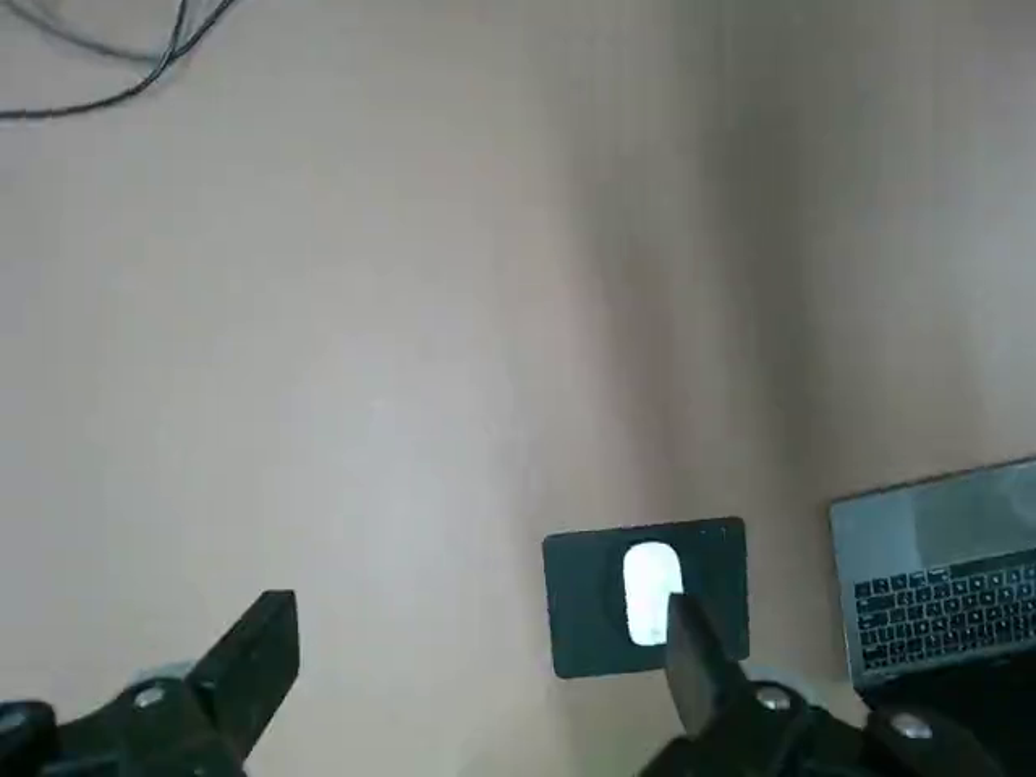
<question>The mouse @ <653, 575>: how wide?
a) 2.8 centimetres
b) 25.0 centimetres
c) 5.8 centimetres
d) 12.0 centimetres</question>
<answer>c</answer>
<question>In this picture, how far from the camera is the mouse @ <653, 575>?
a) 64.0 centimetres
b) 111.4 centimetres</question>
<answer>a</answer>
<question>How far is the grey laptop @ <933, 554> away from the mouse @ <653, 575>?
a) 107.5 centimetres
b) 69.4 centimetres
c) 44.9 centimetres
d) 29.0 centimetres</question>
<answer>d</answer>
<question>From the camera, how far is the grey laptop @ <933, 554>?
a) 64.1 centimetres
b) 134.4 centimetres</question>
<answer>a</answer>
